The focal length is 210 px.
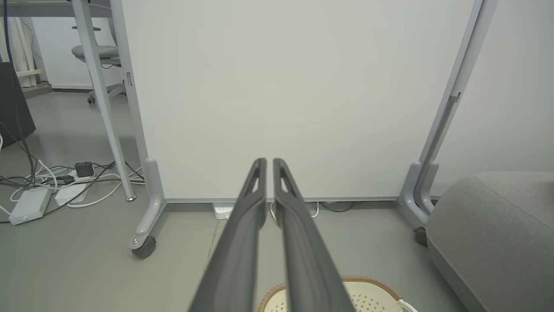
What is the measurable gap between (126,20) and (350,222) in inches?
37.50

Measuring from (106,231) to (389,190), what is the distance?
104.9cm

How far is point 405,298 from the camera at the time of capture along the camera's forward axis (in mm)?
560

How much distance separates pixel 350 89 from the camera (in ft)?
2.128

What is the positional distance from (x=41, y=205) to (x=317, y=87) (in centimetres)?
109.3

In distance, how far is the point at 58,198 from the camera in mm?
809

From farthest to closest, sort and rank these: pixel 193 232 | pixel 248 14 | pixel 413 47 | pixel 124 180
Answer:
pixel 124 180
pixel 193 232
pixel 413 47
pixel 248 14

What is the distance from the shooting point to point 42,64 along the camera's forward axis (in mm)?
2433

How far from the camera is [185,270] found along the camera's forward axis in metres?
0.602

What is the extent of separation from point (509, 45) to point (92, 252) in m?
1.458

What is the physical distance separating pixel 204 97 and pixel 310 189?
488 mm

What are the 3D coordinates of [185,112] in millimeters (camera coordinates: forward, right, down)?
(636, -273, -109)

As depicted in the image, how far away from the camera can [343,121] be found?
69.0 cm

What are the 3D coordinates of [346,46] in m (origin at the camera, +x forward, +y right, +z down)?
(0.594, 0.199, -0.291)

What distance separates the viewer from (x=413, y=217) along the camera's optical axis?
2.811ft

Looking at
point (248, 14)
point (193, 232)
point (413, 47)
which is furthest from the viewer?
point (193, 232)

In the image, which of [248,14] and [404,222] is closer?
[248,14]

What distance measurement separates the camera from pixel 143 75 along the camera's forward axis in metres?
0.583

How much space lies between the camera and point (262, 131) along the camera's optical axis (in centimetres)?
68.2

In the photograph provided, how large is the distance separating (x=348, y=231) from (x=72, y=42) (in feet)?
11.235

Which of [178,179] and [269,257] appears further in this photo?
[178,179]

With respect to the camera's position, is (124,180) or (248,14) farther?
(124,180)

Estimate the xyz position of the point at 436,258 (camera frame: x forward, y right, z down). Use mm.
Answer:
(583, 457, 310)
